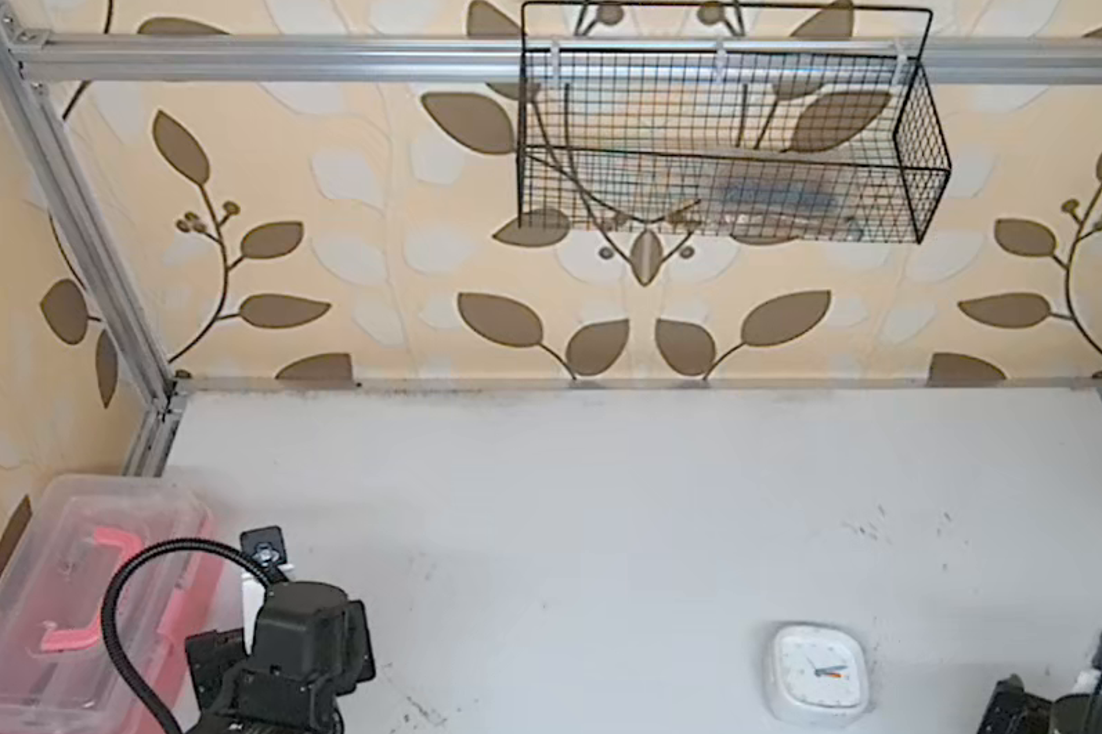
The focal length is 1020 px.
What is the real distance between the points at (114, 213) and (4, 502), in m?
0.329
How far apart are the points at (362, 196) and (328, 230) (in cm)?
5.9
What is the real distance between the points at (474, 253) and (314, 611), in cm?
56.1
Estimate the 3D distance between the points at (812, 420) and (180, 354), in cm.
76.9
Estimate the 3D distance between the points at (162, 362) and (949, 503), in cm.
94.4
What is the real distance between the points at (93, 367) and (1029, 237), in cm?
104.8
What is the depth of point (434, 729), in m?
0.959
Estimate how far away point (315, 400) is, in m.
1.226
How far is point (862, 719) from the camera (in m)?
0.942
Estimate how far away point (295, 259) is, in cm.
112.6
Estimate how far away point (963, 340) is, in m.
1.210
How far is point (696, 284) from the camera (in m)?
1.148
